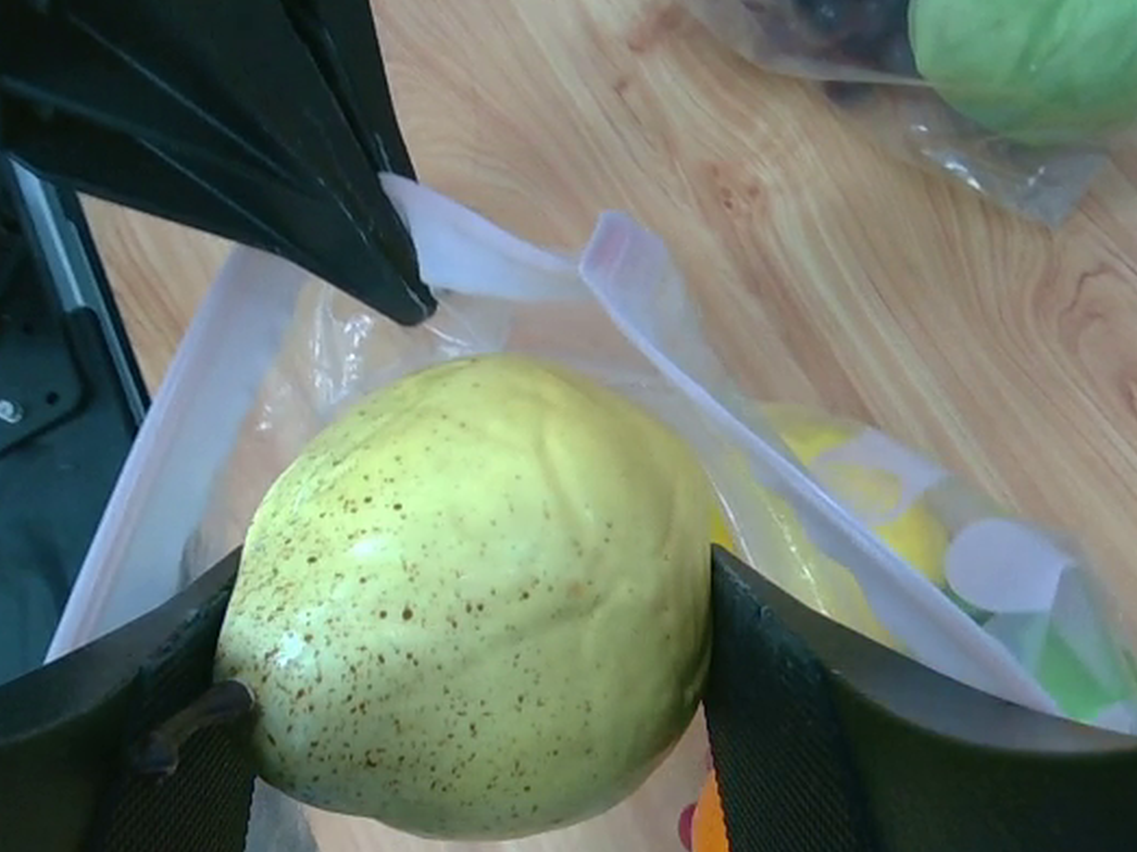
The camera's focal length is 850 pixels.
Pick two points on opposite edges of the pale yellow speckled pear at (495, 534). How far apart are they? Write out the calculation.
Real size ≈ 6.5 cm
Edges: (416, 831), (542, 360)
Size in the image = √((542 − 416)² + (831 − 360)²) = 488 px
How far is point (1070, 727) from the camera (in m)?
0.07
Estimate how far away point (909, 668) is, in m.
0.09
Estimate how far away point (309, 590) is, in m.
0.10
